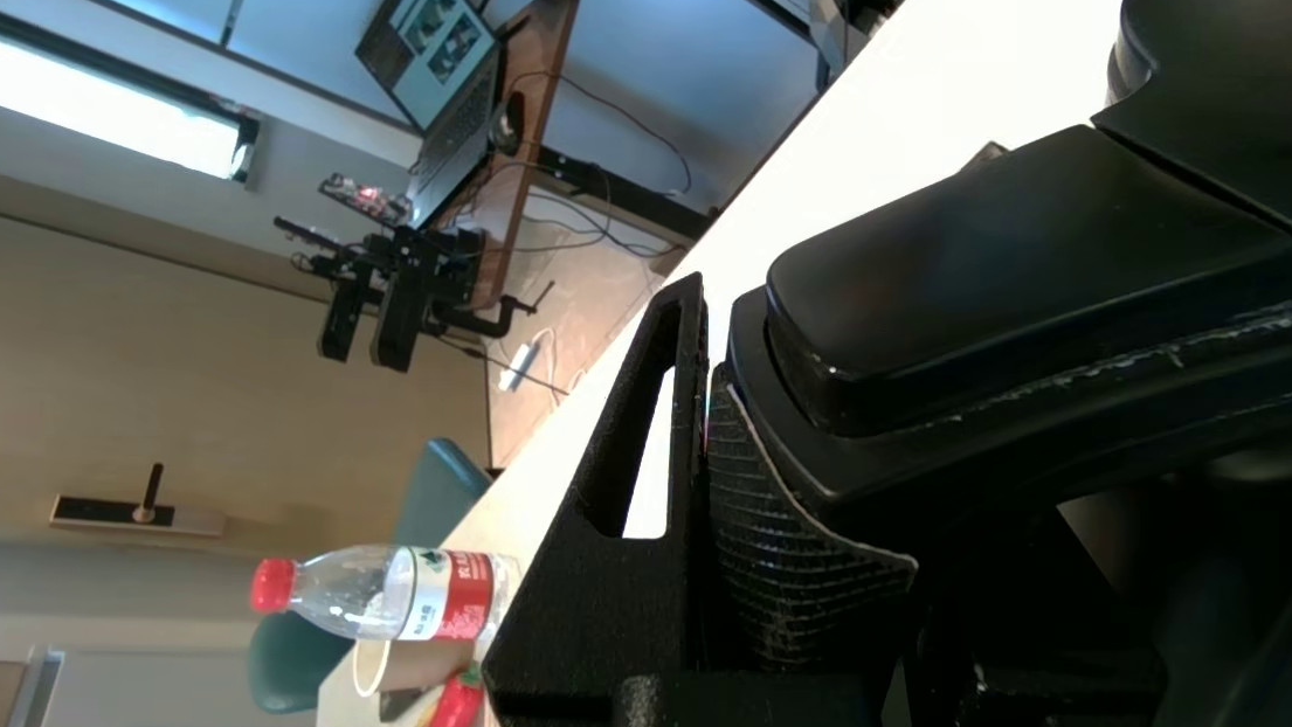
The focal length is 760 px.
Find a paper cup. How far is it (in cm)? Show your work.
Position in the image: (403, 664)
Endpoints: (352, 668), (462, 668)
Size in pixels = 462 − 352 = 110 px
Real size ≈ 9.4 cm
Depth = focal length × real size ÷ size in pixels = 760 × 9.4 ÷ 110 = 64.9 cm
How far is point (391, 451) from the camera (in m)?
2.691
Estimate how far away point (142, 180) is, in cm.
304.9
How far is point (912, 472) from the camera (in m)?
0.064
